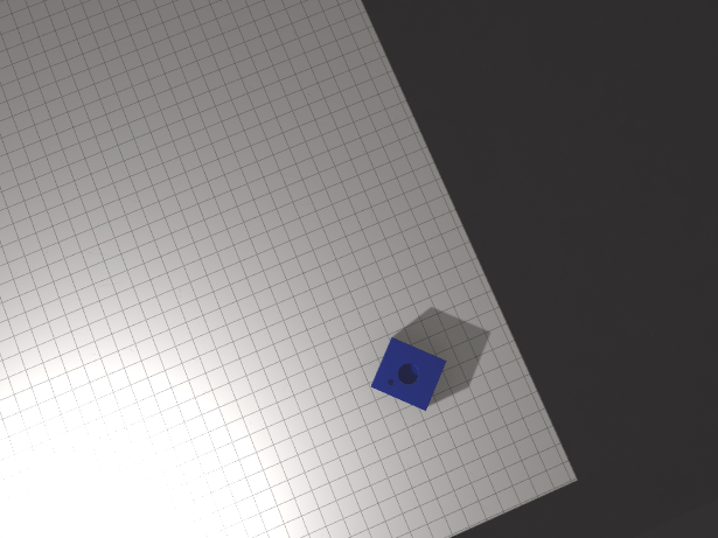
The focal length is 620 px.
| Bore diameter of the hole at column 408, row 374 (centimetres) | 3.1 cm |
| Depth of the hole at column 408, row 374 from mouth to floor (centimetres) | 1.0 cm |
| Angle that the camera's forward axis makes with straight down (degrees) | 6° |
